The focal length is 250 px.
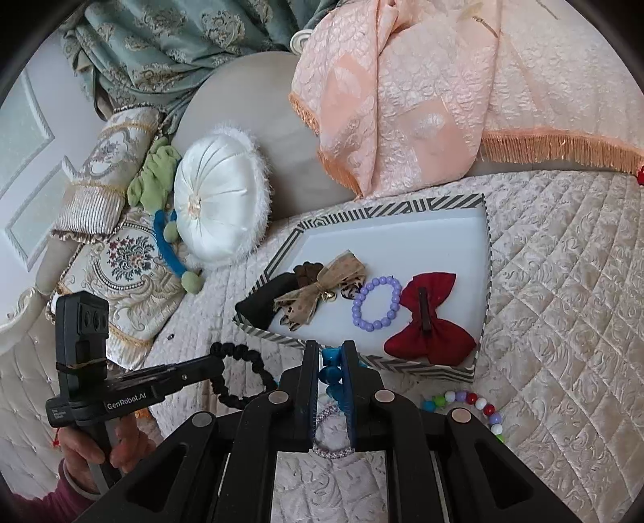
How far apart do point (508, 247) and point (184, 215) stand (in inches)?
29.65

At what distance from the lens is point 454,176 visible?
353mm

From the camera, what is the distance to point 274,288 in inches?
14.23

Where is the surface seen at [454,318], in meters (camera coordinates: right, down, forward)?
(0.125, 0.032, 0.215)

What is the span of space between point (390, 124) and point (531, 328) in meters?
0.385

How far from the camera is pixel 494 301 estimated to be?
0.668 ft

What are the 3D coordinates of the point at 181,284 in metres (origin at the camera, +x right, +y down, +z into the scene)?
(-0.441, -0.005, 0.677)

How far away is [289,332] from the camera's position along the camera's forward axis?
32.9cm

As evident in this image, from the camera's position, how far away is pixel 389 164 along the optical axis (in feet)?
1.362

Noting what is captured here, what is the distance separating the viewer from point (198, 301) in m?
0.598

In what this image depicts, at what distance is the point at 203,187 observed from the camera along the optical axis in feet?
1.757

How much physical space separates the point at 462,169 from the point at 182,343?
0.664 metres

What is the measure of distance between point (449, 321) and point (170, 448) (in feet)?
0.749

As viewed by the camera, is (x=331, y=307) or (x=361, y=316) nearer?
(x=361, y=316)

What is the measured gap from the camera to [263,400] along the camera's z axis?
0.072 metres

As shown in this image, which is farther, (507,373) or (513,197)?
(513,197)

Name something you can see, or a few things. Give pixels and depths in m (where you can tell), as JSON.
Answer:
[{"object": "multicolour bead bracelet", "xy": [479, 406]}, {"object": "blue bead bracelet", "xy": [331, 370]}, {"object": "green soft toy", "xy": [155, 177], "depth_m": 0.693}, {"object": "pink sparkly band", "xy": [330, 451]}]

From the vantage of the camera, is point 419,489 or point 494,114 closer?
point 419,489
